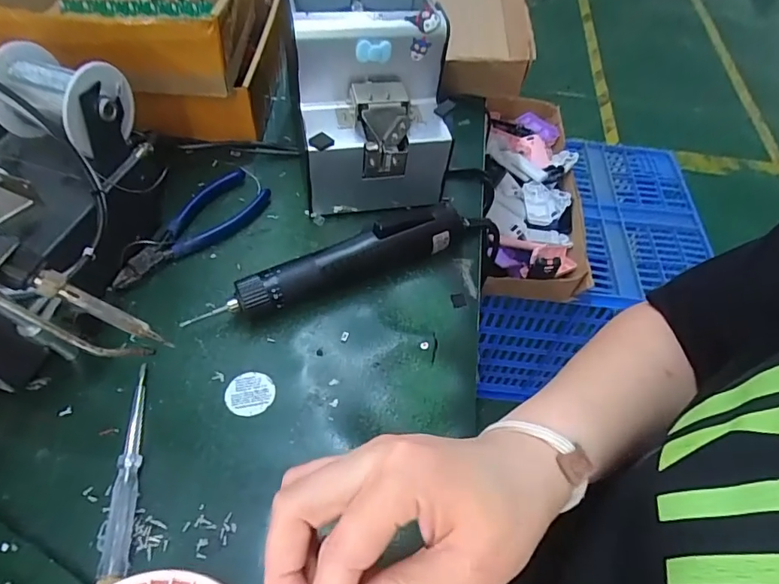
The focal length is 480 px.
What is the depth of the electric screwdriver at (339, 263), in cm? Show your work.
Edge pixels: (179, 326), (498, 243)
Actual size parallel to the image plane ≈ 27.2 cm
Size in the image = √((498 - 179)² + (326 - 243)²) = 330 px
Distance from the camera = focal length × actual size / size in the image = 480 × 27.2 / 330 = 39.6 cm
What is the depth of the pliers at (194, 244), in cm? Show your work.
Edge pixels: (111, 286), (270, 190)
Actual size parallel to the image plane ≈ 16.2 cm
Size in the image = √((270 - 111)² + (286 - 190)²) = 186 px
Distance from the camera = focal length × actual size / size in the image = 480 × 16.2 / 186 = 41.8 cm
